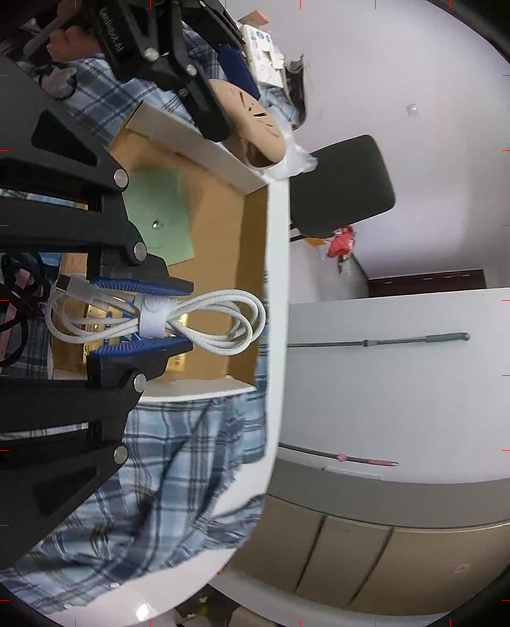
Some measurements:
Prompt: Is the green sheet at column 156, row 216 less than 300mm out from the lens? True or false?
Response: true

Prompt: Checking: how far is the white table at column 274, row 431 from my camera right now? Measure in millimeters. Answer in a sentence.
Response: The distance between the camera and the white table at column 274, row 431 comes out to 330mm.

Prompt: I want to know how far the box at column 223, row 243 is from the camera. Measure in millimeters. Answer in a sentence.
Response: The distance from the camera to the box at column 223, row 243 is 260mm.

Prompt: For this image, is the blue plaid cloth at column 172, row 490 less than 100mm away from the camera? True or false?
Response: false

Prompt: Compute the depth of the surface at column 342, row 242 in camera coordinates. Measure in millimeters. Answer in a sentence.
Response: From where the picture was taken, the surface at column 342, row 242 is about 2206mm away.

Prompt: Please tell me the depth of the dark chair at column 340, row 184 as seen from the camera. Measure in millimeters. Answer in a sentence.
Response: Looking through the camera, the dark chair at column 340, row 184 is about 848mm away.

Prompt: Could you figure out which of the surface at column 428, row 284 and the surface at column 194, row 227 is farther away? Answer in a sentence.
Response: Seen from the camera, of the surface at column 428, row 284 and the surface at column 194, row 227 the further one is the surface at column 428, row 284.

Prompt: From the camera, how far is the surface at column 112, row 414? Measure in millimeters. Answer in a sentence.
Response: The depth at the surface at column 112, row 414 is 62mm.

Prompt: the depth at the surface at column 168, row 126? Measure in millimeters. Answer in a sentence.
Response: In this image, the depth of the surface at column 168, row 126 is roughly 172mm.

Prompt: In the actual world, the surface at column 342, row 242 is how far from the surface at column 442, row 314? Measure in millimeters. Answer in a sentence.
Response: In the real scene, the surface at column 342, row 242 and the surface at column 442, row 314 are separated by 1491mm, point to point.

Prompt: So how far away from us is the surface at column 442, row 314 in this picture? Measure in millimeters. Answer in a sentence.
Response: The estimated depth of the surface at column 442, row 314 from the camera is 894mm.

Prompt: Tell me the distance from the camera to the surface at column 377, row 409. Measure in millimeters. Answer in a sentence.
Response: In camera coordinates, the surface at column 377, row 409 has a depth of 997mm.

